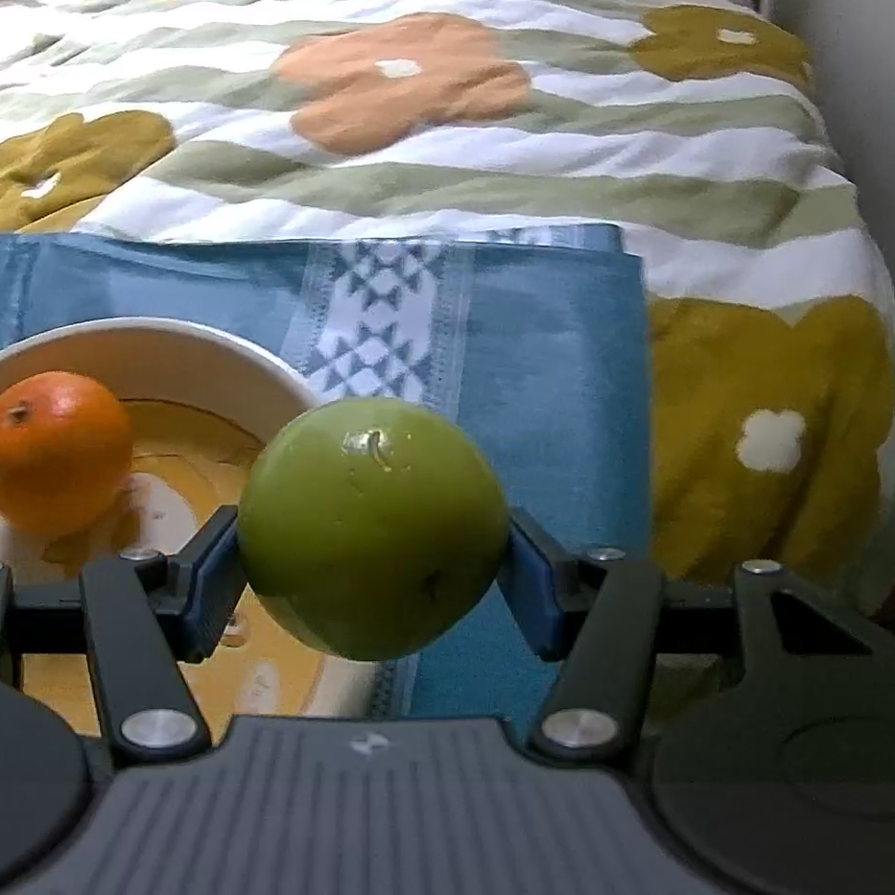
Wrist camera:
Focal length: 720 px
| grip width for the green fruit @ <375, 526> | 5 centimeters |
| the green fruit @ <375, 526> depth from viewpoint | 11 centimeters |
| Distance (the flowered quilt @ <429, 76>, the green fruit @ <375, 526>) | 70 centimeters |
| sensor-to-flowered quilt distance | 73 centimeters |
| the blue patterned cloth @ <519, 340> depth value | 27 centimeters |
